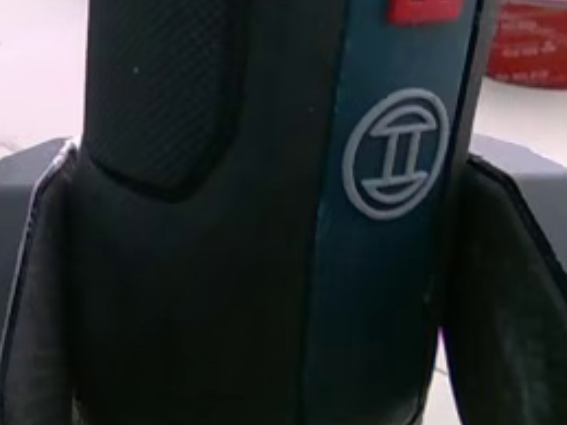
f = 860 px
Q1. What's the camera's distance to the spot at (447,23)?
A: 0.040 metres
B: 0.023 metres
C: 0.069 metres
A1. C

Q2. What depth would a depth sensor at the camera report for the spot at (191,377)?
A: 0.352 metres
B: 0.165 metres
C: 0.078 metres
D: 0.749 metres
A2. C

Q3. Less than 0.2 metres from the camera: is that where the spot at (202,307) is?
A: Yes
B: No
A3. A

Q4. Give me the range from the camera to the spot at (152,301).
A: 0.205 metres
B: 0.075 metres
C: 0.124 metres
A4. B

Q5. depth from camera for the spot at (344,320)
A: 0.015 metres
B: 0.044 metres
C: 0.026 metres
D: 0.076 metres
A5. D

Q6. distance from camera to the spot at (504,382)?
A: 0.110 metres
B: 0.077 metres
C: 0.054 metres
A6. B

Q7. What's the distance from my viewpoint to the spot at (160,373)?
A: 0.124 metres
B: 0.078 metres
A7. B

